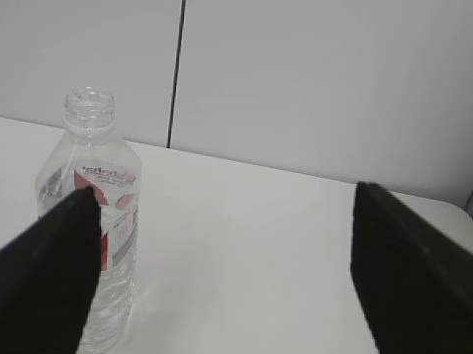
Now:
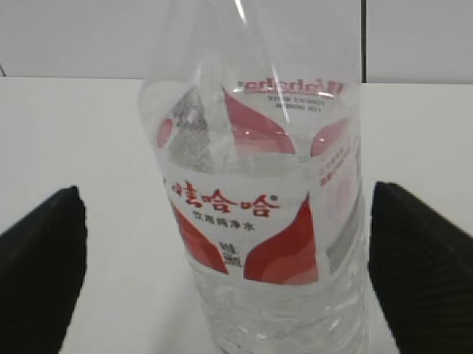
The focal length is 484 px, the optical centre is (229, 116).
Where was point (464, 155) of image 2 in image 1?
[213, 207]
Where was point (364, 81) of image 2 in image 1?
[168, 147]
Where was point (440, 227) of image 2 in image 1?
on the gripper
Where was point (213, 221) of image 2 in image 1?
hidden
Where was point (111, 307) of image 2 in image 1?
out of view
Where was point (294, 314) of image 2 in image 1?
hidden
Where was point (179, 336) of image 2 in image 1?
hidden
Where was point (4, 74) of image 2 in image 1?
out of view
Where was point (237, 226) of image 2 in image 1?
hidden
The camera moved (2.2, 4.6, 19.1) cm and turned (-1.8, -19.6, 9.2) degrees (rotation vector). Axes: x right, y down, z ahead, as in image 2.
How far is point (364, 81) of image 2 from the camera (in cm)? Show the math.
Same point in image 1: (168, 147)
Lens distortion: small
Corrected for the turn = (168, 147) rotated by (1.8, 19.6, -9.2) degrees = (339, 128)
Disparity in y = 128 − 81 = 47 px
Pixels from centre = 128 − 116 = 12 px
Depth = (focal length × move down − pixels from centre × move ahead) ÷ disparity = (484 × 4.6 − 12 × 19.1) ÷ 47 = (2226.4 − 229.2) ÷ 47 = 1997.2 ÷ 47 = 42.5 cm
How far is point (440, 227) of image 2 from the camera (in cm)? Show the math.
Same point in image 1: it moves with the camera, so can't triangulate
Depth by eye ≈ 9.3 cm
